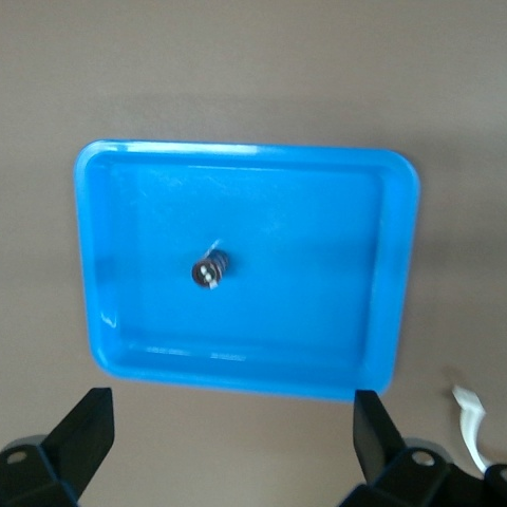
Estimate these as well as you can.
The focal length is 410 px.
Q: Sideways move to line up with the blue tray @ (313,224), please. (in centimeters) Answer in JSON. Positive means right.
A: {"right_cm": 6.5}
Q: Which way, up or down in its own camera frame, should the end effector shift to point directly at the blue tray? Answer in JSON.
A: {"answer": "up"}
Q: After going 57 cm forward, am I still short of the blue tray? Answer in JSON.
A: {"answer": false}
